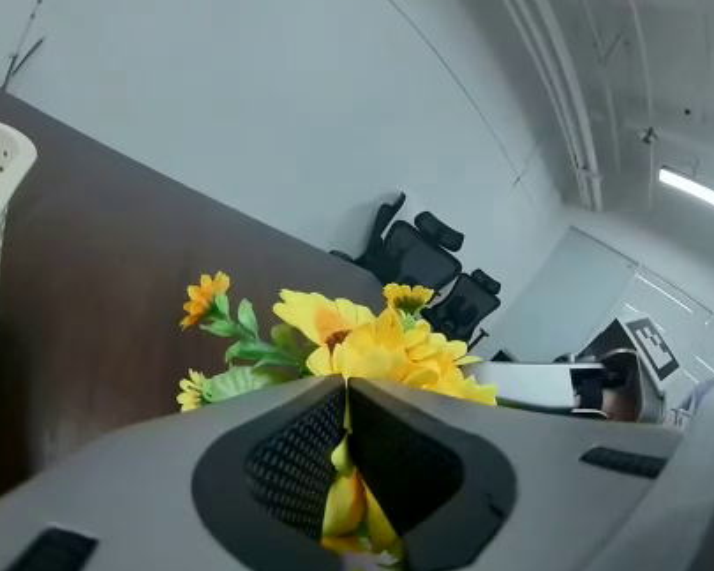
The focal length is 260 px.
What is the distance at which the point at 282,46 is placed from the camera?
1046 millimetres

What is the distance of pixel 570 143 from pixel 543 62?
3.182 ft

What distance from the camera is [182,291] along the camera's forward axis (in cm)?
29.2

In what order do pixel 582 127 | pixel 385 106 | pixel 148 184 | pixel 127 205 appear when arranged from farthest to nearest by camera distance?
pixel 582 127 > pixel 385 106 > pixel 148 184 > pixel 127 205

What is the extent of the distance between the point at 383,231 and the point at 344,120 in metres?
0.81

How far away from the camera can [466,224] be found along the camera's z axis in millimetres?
2335

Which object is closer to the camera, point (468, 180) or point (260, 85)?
point (260, 85)

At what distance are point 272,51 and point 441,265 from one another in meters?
1.53

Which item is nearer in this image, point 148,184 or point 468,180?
point 148,184

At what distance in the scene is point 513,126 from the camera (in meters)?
1.94

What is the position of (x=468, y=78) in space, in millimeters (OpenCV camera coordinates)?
(847, -1504, 1522)

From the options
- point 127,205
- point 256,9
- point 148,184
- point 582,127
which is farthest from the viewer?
point 582,127

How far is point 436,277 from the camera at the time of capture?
1.49m

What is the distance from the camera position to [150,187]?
1.283 feet

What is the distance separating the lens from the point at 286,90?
1201mm

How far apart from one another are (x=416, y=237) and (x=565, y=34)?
2403 mm

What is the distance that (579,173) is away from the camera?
2226 millimetres

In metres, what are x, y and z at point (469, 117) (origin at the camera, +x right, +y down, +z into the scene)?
(0.896, -1.281, 1.717)

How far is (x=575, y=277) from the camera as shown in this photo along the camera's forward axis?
2.76 meters

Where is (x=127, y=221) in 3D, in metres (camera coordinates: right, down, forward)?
(-0.324, -0.079, 0.297)

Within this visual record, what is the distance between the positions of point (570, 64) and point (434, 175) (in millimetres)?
1328

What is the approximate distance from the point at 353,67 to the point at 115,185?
4.934ft

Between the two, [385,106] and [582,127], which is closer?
[385,106]
